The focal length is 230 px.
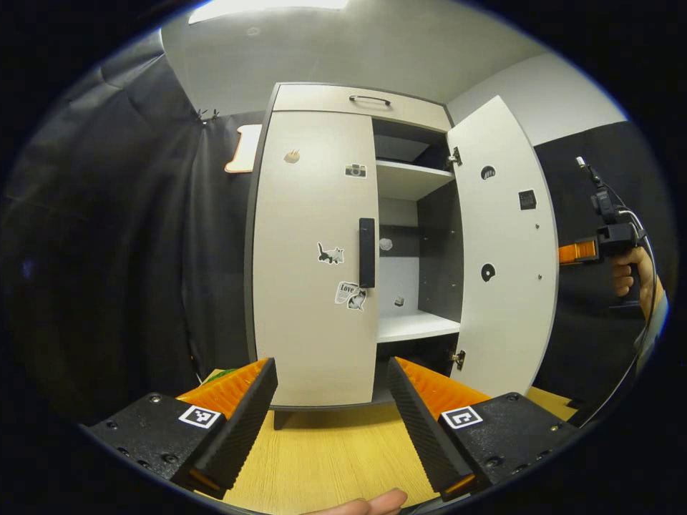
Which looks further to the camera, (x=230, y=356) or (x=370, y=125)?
(x=230, y=356)

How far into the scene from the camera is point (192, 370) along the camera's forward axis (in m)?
0.704

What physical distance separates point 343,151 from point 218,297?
73.3 centimetres

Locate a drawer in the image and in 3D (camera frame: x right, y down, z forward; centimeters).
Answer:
(363,100), at (5.9, -48.4, 48.2)

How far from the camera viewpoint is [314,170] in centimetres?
44.0

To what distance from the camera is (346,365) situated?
17.58 inches

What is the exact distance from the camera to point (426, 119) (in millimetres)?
508

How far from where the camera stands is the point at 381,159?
762 millimetres

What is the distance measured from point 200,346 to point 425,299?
92.4 centimetres

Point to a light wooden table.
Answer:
(334,458)

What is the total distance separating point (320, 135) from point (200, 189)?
0.613 metres

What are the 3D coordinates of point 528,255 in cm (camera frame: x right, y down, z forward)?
(33.0, -0.6, 30.9)

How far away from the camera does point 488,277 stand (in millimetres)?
417

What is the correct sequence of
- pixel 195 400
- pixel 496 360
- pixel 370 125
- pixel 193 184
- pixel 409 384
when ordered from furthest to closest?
pixel 193 184, pixel 370 125, pixel 496 360, pixel 409 384, pixel 195 400

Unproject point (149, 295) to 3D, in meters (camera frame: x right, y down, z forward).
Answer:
(-0.627, 0.138, 0.533)

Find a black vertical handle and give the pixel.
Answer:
[366, 252]

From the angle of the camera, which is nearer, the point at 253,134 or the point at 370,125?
the point at 370,125

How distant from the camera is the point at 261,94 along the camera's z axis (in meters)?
0.822

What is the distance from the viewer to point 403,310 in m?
0.789

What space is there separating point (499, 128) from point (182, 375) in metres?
1.320
